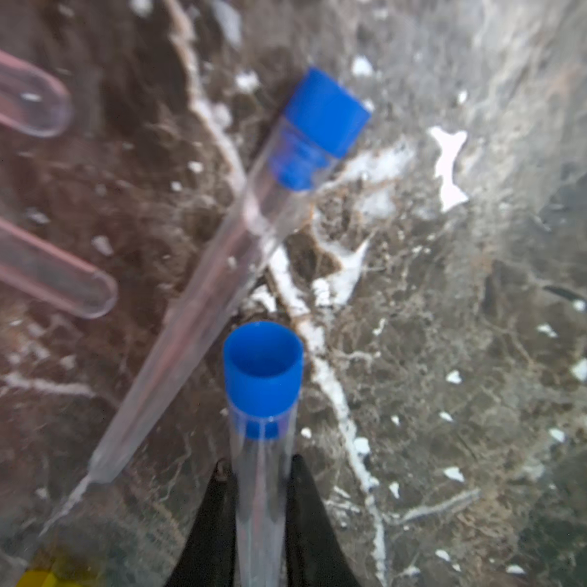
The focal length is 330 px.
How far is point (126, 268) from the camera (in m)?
0.10
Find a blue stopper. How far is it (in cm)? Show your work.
Position in the image: (326, 115)
Edge pixels: (283, 114), (343, 156)
Size in the image = √((343 − 283)² + (156 − 114)²) = 73 px
Real size ≈ 1.6 cm
Distance from the camera = focal length × real size / size in the image = 330 × 1.6 / 73 = 7.2 cm
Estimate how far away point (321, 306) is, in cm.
9.8
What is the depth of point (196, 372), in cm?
11.7
